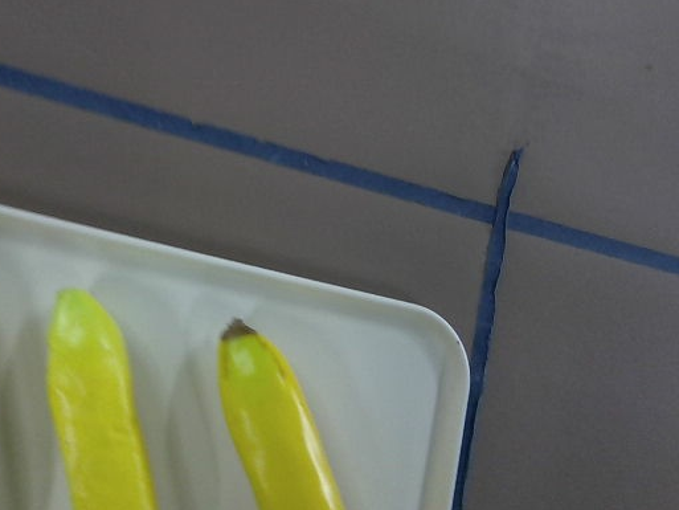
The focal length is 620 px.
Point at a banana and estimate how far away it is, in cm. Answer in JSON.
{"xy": [264, 404], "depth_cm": 25.0}
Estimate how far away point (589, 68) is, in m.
0.353
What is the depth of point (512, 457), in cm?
31.5
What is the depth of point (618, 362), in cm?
33.6
